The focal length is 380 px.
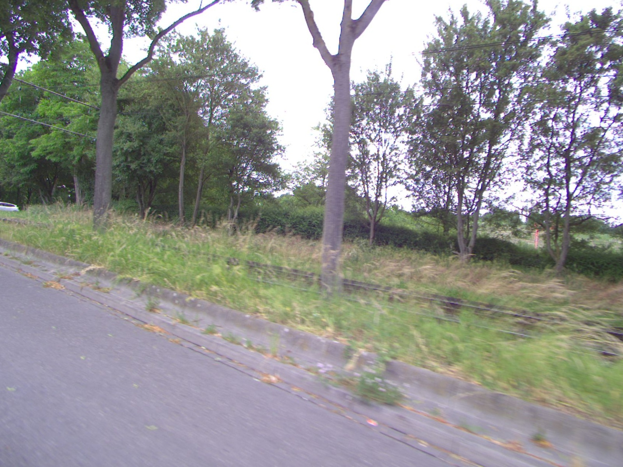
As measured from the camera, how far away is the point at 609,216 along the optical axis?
17.7 m

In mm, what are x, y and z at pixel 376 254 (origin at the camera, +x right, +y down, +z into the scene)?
(3467, 1081, 20158)

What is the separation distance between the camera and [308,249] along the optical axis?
21594mm

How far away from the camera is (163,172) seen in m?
30.4

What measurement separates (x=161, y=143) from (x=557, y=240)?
1026 inches

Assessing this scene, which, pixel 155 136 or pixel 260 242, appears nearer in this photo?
pixel 260 242

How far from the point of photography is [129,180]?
93.9 feet

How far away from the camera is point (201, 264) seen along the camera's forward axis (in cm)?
651

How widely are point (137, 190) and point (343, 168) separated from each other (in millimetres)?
26949

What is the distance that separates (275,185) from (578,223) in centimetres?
1727

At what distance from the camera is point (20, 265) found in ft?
30.7

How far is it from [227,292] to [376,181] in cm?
1728

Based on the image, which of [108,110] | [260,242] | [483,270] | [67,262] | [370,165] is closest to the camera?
[67,262]

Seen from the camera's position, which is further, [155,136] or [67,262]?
[155,136]

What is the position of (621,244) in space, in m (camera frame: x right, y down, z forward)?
(16.07, 0.55, 18.84)

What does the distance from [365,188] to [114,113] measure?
13.9 metres

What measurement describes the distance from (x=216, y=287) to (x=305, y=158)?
88.0 feet

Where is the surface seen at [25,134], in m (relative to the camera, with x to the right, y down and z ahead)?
(-26.09, -8.69, 37.39)

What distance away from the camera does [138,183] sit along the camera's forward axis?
2993 cm

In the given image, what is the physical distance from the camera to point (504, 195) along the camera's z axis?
71.6 feet

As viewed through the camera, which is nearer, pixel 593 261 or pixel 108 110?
pixel 108 110

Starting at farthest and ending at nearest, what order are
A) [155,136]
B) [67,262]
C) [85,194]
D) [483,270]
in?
[85,194]
[155,136]
[483,270]
[67,262]

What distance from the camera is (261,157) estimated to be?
85.1ft
